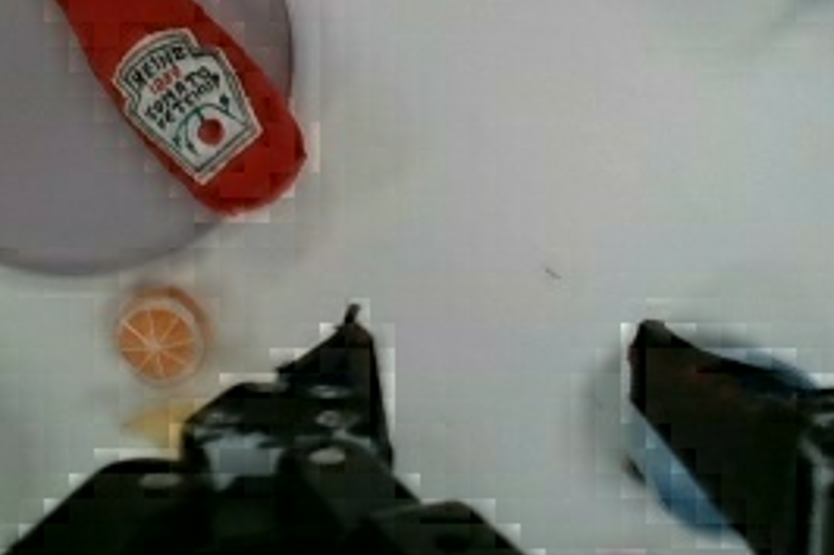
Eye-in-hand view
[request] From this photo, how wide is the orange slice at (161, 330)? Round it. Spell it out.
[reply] Five centimetres
